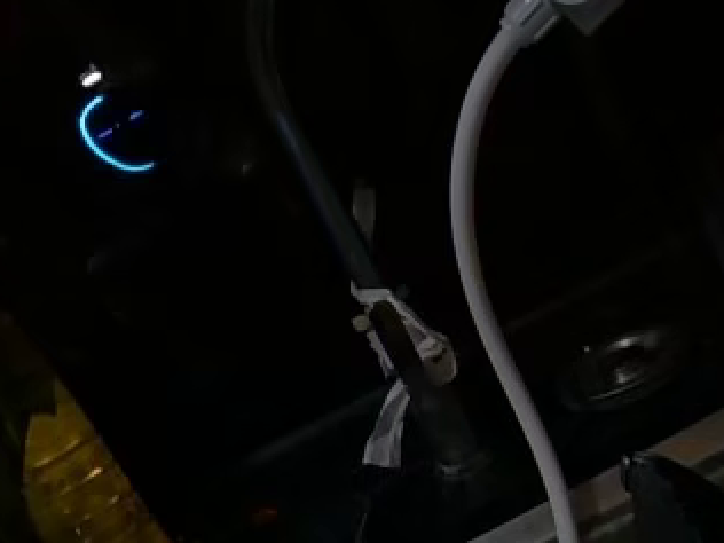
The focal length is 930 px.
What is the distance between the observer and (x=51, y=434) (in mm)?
483

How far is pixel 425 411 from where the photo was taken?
444mm

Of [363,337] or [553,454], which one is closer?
[553,454]

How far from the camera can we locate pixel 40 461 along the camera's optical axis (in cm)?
48.8

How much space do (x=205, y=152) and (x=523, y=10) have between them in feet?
0.734

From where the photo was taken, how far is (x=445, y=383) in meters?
0.442

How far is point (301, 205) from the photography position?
0.528 m

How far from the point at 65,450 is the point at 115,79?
0.195m

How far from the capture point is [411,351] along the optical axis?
43.9cm

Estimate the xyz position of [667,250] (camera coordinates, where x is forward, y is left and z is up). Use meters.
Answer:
(0.533, -0.179, 0.012)

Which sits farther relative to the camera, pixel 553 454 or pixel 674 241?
pixel 674 241

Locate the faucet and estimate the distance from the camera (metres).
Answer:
(328, 207), 0.465 metres

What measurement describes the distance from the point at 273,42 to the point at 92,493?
24.5 centimetres

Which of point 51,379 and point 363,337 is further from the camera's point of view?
point 363,337

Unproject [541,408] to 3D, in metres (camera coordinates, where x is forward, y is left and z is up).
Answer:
(0.500, -0.098, -0.075)

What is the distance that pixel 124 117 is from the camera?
518 millimetres

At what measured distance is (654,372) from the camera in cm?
47.8

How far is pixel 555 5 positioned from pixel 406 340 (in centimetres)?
16.6
